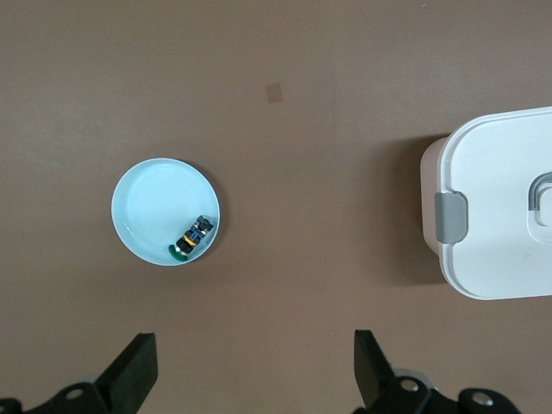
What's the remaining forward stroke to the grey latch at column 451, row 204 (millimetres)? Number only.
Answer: 251
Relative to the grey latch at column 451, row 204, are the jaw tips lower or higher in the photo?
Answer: Lower
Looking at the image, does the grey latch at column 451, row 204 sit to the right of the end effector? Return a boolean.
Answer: True
